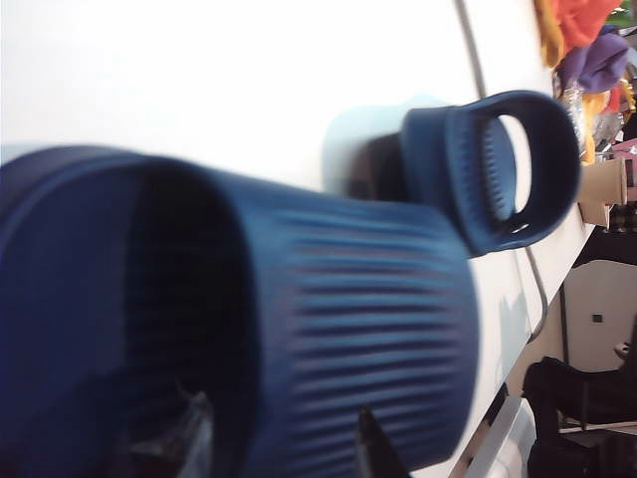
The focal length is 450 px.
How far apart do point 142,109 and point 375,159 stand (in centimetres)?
15.3

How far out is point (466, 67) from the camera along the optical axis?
42.0cm

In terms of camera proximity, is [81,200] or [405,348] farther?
[405,348]

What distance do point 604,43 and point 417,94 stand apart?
626mm

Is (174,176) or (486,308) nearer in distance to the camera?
(174,176)

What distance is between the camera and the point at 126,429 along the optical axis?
0.109 m

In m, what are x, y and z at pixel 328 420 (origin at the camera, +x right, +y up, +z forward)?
(0.001, -0.047, 0.117)

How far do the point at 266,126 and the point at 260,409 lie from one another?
12.7cm

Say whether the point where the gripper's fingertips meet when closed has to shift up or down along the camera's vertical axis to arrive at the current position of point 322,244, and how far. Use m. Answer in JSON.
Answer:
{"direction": "up", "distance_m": 0.037}

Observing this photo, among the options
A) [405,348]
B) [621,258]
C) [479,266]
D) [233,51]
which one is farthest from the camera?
[621,258]

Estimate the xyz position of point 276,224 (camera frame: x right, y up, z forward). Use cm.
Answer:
(-1.3, 0.4, 11.6)

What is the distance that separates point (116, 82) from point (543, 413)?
86.55 inches

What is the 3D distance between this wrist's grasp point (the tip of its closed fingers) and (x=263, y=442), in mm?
16

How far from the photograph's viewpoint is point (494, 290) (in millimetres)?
467

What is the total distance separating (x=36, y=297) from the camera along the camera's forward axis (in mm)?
96

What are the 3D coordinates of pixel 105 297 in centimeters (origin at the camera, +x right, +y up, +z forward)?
(-5.3, -1.4, 10.8)

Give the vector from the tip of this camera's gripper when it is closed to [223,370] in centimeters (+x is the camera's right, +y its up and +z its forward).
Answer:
(-1.7, 0.4, 2.2)

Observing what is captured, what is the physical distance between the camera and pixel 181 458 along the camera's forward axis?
7.9 cm

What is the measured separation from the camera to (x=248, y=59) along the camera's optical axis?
19.1 centimetres

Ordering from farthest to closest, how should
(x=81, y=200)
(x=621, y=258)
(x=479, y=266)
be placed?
1. (x=621, y=258)
2. (x=479, y=266)
3. (x=81, y=200)

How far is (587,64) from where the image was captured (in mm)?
774

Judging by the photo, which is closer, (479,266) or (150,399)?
(150,399)

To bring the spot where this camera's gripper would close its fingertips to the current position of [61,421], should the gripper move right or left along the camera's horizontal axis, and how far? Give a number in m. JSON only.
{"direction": "left", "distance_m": 0.048}

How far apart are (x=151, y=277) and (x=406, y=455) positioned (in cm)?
9.2

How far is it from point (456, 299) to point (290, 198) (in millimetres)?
65

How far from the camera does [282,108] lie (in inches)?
8.12

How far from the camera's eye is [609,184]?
717 mm
